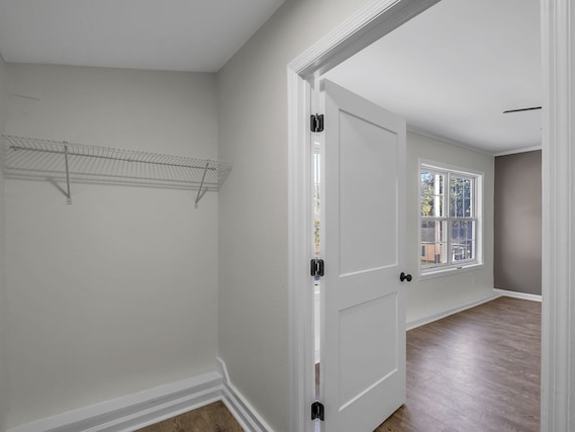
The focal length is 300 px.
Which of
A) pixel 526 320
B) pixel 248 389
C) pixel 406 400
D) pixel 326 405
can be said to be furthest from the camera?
pixel 526 320

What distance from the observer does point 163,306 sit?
6.56 feet

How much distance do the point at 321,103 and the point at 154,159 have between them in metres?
1.18

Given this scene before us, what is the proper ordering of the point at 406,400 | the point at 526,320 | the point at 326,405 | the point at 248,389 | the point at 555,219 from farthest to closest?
the point at 526,320
the point at 406,400
the point at 248,389
the point at 326,405
the point at 555,219

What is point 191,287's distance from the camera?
2.10m

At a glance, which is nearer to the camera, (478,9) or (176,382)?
(478,9)

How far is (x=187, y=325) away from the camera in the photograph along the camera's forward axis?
2091 mm

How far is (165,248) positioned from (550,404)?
1.95 meters

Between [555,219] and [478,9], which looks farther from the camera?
[478,9]

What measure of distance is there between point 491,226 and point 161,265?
551cm

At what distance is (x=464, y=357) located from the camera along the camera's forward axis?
297 cm

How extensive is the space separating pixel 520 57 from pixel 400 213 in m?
1.38

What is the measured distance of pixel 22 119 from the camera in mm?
1592

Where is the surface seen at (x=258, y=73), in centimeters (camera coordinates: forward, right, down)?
(172, -17, -83)

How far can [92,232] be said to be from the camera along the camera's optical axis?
5.83 ft

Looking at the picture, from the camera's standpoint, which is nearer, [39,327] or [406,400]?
[39,327]

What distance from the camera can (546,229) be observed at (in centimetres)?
72

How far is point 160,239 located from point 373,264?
140cm

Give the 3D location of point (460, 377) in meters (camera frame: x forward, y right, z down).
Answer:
(2.57, 1.44, 1.36)

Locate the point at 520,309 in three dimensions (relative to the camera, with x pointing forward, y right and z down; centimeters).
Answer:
(460, 346, 138)

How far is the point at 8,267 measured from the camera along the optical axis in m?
1.55

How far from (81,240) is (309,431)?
1652 mm

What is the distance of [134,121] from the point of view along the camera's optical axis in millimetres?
1905
